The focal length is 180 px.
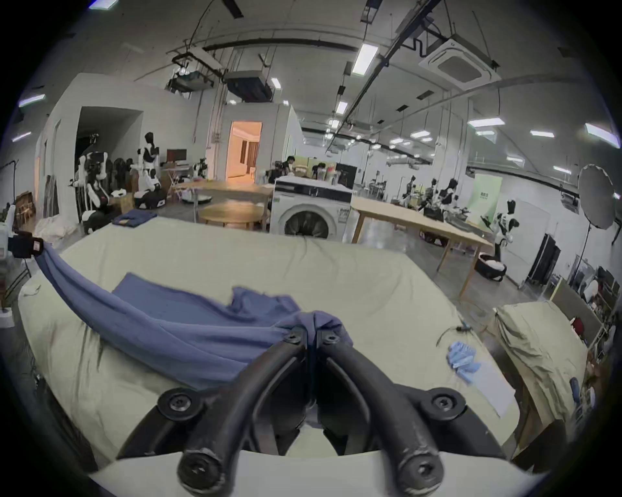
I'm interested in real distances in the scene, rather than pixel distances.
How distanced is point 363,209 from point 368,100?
8651mm

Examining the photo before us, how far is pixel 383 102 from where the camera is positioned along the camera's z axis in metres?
6.43

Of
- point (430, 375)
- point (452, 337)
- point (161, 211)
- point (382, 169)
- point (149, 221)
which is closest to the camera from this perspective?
point (430, 375)

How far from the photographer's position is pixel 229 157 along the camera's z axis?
5.75 meters

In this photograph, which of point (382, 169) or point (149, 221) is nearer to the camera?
point (149, 221)

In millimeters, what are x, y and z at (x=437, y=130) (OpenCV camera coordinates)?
(4968, -4652, 5104)

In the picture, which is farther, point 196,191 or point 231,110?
point 231,110

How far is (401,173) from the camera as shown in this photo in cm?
646.5

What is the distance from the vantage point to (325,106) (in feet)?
21.71

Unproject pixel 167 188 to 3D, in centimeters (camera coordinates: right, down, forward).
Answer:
(-350.0, -146.7, 346.6)

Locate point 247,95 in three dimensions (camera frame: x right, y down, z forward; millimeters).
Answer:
(-1905, -4659, 4099)

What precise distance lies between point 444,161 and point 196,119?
8.28 m

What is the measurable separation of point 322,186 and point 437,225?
117.7 centimetres

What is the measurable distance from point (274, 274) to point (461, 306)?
2156 mm

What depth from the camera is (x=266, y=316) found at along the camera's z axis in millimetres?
435

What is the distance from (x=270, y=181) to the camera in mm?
2603

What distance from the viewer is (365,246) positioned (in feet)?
3.50

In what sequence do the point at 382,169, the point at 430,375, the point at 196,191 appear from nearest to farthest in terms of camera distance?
the point at 430,375, the point at 196,191, the point at 382,169

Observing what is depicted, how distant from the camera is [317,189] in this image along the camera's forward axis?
4.242ft

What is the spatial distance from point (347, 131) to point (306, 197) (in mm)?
7514

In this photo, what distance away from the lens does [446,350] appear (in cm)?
40.7

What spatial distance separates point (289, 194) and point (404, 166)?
23.012 feet

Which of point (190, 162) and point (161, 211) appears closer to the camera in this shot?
point (161, 211)
